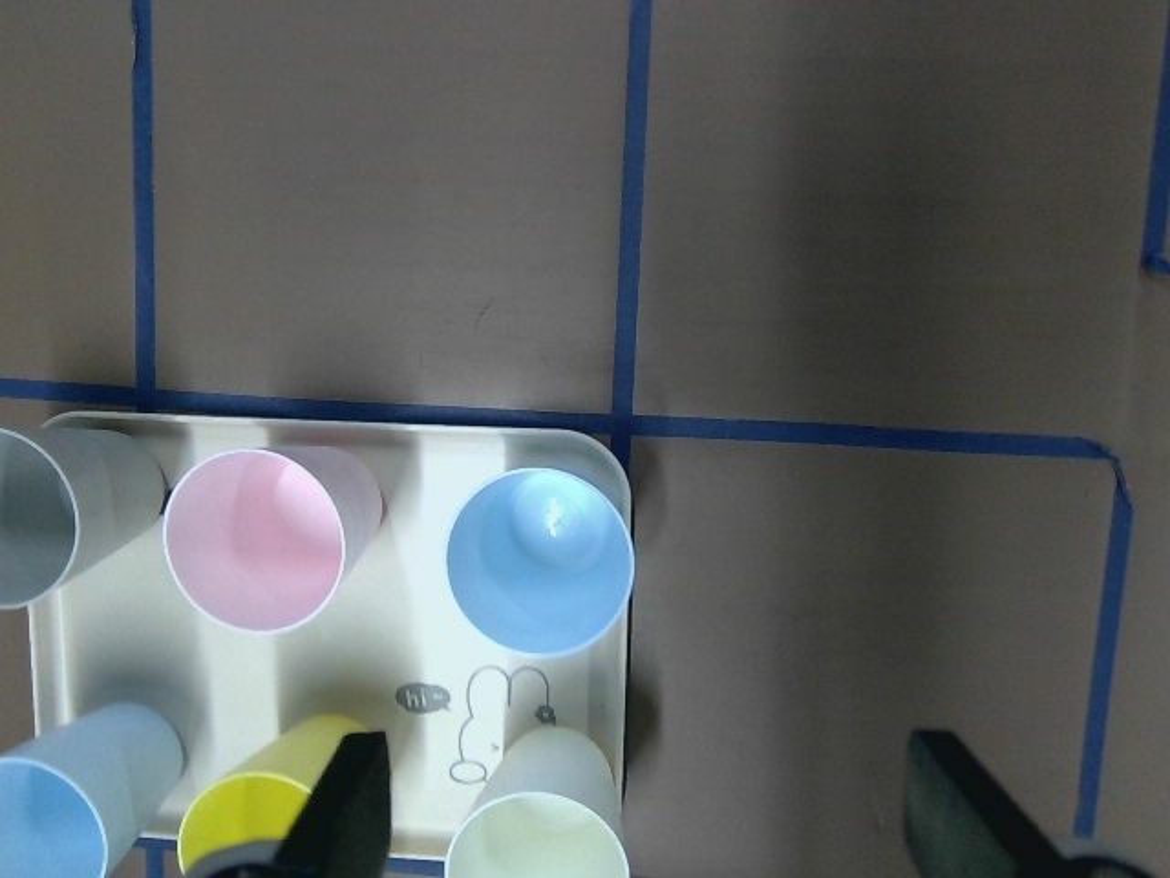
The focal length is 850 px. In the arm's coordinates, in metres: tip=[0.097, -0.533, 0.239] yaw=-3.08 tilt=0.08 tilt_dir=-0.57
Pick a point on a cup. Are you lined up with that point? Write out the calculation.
Cup: at (83, 787)
Where the gripper would land: (651, 522)
Offset right in the picture ≈ -0.248 m
Offset up in the picture ≈ -0.103 m
Picture right, in the arm's axes = (cos(yaw), sin(yaw)) = (cos(-3.08), sin(-3.08)) = (-0.998, -0.062)
Picture up, in the arm's axes = (-sin(yaw), cos(yaw)) = (0.062, -0.998)
Move = offset right × picture right + offset up × picture up = -0.248 × (-0.998, -0.062) + (-0.103) × (0.062, -0.998) = (0.241, 0.118) m
Goal = tip + move = (0.097, -0.533) + (0.241, 0.118) = (0.338, -0.415) m
Distance to move = √(0.241² + 0.118²) = 0.268 m
Lined up (within 0.02 m)? 0.268 ≥ 0.02, so no
